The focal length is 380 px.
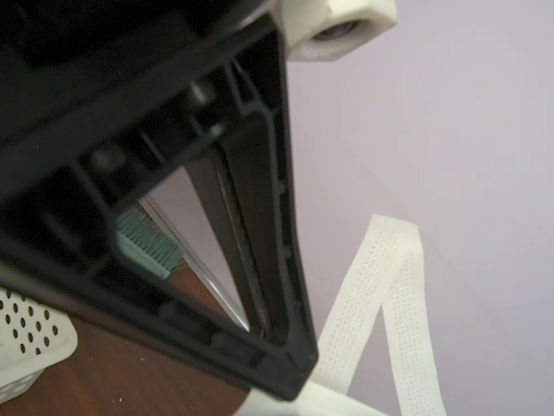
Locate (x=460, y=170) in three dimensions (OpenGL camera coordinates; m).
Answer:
(0.223, 0.041, -0.464)

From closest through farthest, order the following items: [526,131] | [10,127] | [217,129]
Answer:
[10,127]
[217,129]
[526,131]

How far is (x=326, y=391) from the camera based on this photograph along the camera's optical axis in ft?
0.371

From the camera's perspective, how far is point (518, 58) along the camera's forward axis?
432 mm

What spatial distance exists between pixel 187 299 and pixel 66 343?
29.8cm

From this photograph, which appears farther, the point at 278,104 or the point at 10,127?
the point at 278,104

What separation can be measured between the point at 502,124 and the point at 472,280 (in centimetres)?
17.7

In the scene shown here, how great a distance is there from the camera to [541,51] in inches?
16.68

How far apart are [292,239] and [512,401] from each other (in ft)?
1.709

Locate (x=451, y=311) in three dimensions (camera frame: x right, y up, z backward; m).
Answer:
(0.228, -0.127, -0.484)

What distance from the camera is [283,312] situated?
0.339 ft

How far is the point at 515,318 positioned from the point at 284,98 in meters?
0.490

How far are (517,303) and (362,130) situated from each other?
27.7cm

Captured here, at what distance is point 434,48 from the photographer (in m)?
0.464

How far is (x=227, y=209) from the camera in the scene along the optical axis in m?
0.104

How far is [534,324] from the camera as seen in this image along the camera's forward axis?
45.0 centimetres

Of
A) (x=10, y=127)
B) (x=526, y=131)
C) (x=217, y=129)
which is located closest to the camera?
(x=10, y=127)

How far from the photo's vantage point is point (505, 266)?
45.5cm

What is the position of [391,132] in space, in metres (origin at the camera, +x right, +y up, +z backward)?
(0.146, 0.088, -0.492)

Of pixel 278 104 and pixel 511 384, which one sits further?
pixel 511 384

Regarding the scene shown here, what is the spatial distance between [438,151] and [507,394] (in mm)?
304

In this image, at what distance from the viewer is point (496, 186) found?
0.451 m
